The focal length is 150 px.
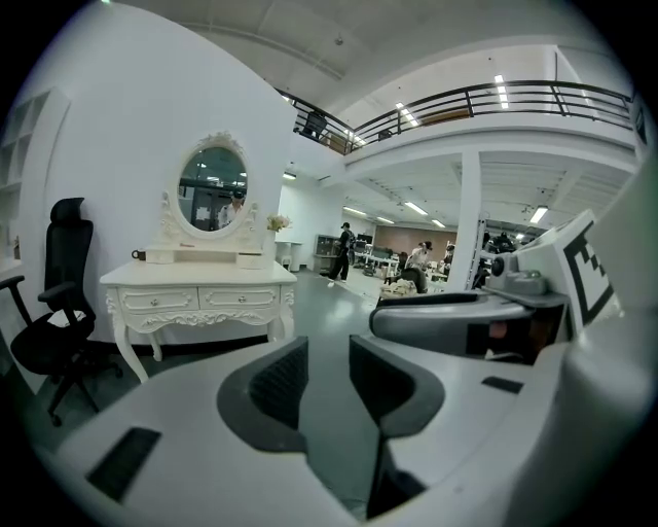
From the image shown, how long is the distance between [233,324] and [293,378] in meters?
1.49

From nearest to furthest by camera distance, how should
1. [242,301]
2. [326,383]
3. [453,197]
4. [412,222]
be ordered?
[242,301]
[326,383]
[453,197]
[412,222]

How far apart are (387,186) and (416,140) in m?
2.11

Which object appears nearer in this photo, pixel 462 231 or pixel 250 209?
pixel 250 209

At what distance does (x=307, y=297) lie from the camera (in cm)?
253.8

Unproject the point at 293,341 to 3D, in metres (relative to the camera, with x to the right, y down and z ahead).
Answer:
(-0.025, 0.054, 0.101)

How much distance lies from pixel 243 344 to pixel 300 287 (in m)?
1.80

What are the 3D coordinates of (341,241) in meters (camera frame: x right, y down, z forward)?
(0.330, -0.627, 4.248)

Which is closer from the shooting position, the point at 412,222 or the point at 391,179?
the point at 391,179

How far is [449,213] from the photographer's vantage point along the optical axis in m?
4.13

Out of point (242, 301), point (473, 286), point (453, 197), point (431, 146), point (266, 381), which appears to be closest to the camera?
point (266, 381)

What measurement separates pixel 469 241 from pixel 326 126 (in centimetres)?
343.1

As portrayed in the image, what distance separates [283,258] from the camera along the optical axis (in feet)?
12.60

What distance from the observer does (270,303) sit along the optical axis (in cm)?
78.6

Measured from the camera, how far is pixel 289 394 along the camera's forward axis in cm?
8.3

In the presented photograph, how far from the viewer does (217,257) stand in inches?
34.19

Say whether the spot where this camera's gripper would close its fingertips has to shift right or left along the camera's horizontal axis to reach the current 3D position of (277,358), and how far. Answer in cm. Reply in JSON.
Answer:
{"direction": "left", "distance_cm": 3.8}

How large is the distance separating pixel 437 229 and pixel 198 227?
241.47 inches

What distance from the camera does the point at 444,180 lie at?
103.09 inches

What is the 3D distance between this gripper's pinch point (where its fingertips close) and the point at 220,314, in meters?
0.80

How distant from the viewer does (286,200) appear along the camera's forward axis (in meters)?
3.60

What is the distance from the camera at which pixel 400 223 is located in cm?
543.1

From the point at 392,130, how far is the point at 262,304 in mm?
3742

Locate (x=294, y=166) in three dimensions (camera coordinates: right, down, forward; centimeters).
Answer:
(-80.0, -221.8, 314.0)

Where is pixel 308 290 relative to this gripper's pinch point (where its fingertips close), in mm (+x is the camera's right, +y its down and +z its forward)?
(-399, 447, 2751)

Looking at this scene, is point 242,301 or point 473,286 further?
point 473,286

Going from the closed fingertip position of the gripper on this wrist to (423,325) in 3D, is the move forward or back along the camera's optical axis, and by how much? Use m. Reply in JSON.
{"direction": "back", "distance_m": 0.030}
